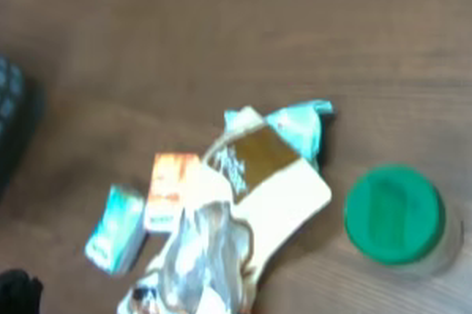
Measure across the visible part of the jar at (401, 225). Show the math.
Real size ≈ 6.2 cm
Edges: (369, 258), (436, 191)
Apparent size = √((436 − 369)² + (258 − 191)²) = 95 px
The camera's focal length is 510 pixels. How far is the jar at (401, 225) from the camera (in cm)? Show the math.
Distance = focal length × real size ÷ apparent size = 510 × 6.2 ÷ 95 = 33.3 cm
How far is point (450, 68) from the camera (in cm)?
45.0
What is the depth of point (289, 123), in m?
0.456
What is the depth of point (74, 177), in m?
0.601
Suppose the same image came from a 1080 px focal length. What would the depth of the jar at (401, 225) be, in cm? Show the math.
Distance = focal length × real size ÷ apparent size = 1080 × 6.2 ÷ 95 = 70.5 cm
